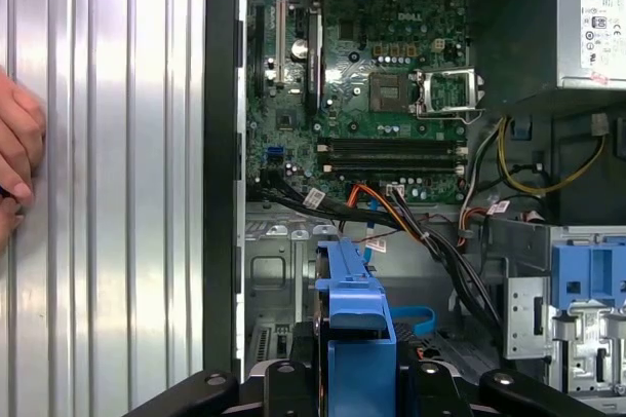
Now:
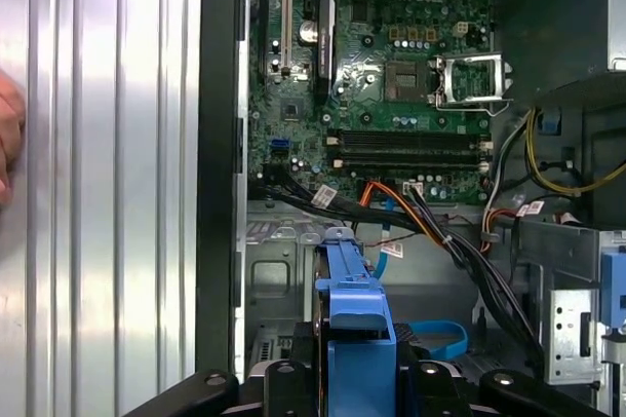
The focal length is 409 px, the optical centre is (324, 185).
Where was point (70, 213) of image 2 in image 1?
[86, 214]
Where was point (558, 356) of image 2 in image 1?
[515, 335]
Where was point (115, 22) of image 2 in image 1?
[125, 41]
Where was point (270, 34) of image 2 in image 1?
[266, 52]
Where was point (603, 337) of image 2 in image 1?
[554, 318]
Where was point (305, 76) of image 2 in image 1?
[297, 89]
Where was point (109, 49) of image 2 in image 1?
[120, 66]
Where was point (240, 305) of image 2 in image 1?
[240, 295]
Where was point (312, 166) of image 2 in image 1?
[304, 171]
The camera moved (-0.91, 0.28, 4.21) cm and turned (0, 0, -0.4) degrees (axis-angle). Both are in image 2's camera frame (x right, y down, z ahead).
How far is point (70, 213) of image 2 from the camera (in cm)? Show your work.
Same point in image 1: (86, 214)
Lens distortion: small
Without the rotation = (86, 214) rotated by (0, 0, 0.4) degrees = (86, 212)
Disparity in x = 86 − 70 = 16 px
Pixels from centre = 86 − 324 = -238 px
Depth = (focal length × move right − pixels from centre × move ahead) / disparity = (409 × (-0.91) − (-238) × 4.21) / 16 = (-372.19 − (-1001.98)) / 16 = 629.79 / 16 = 39.4 cm
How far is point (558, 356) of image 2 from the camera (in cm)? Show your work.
Same point in image 1: (515, 335)
Lens distortion: small
Without the rotation = (515, 335) rotated by (0, 0, 0.4) degrees = (514, 336)
Disparity in x = 514 − 558 = -44 px
Pixels from centre = 514 − 324 = 190 px
Depth = (focal length × move right − pixels from centre × move ahead) / disparity = (409 × (-0.91) − 190 × 4.21) / (-44) = (-372.19 − 799.9) / (-44) = -1172.09 / (-44) = 26.6 cm
